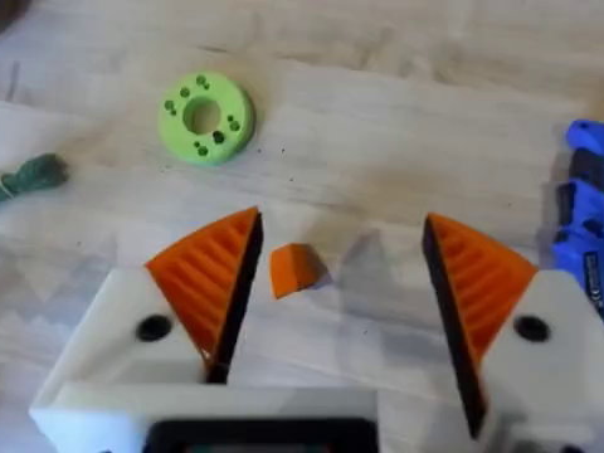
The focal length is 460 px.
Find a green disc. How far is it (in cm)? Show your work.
Position in the image: (205, 149)
Endpoints: (172, 152), (238, 86)
Size in the image = √((238 - 172)² + (152 - 86)²) = 93 px
Real size ≈ 8.8 cm
Distance = focal length · real size / size in the image = 460 · 8.8 / 93 = 43.5 cm
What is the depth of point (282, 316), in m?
0.430
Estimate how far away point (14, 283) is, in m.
0.471
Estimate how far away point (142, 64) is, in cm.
47.3
